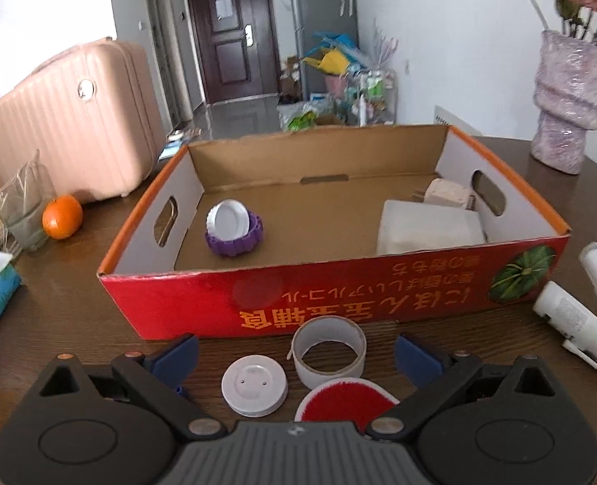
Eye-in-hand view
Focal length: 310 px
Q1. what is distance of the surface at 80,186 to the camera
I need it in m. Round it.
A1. about 0.38 m

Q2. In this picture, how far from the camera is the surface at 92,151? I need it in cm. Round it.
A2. about 35 cm

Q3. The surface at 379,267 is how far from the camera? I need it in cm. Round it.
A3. about 17 cm

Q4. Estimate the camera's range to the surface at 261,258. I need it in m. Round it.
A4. about 0.28 m

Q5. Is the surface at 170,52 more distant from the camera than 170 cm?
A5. yes

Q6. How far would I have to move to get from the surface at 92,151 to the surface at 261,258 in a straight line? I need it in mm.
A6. about 300 mm

